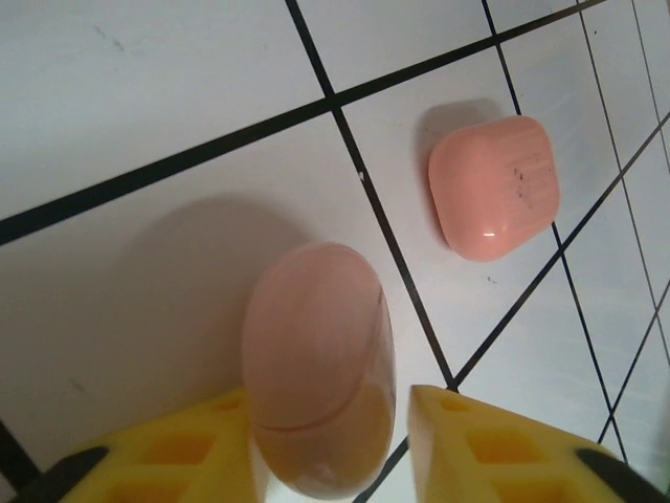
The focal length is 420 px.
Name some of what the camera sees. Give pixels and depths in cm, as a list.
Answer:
- white tiled floor (158,95): 8.8 cm

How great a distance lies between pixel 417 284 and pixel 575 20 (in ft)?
0.637

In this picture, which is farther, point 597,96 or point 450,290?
point 597,96

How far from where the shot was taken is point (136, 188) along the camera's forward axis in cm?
8.4

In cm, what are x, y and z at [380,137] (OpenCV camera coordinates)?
(1.5, -3.6, 12.7)

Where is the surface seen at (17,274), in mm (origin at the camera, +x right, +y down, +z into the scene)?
(-55, 4, 71)

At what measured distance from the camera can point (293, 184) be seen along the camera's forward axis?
10.7 cm

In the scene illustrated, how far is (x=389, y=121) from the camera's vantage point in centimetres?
13.0

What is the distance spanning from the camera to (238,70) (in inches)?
3.90

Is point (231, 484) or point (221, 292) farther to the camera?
point (221, 292)

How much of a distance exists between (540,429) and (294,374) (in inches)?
1.60

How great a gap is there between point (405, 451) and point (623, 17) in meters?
0.311

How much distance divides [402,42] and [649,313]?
0.825 ft

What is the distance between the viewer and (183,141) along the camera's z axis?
90 mm

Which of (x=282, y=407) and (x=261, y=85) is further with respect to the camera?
(x=261, y=85)

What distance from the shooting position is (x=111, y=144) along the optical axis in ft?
0.268

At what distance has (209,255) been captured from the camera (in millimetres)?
92

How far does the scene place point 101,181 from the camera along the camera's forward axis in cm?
8.0
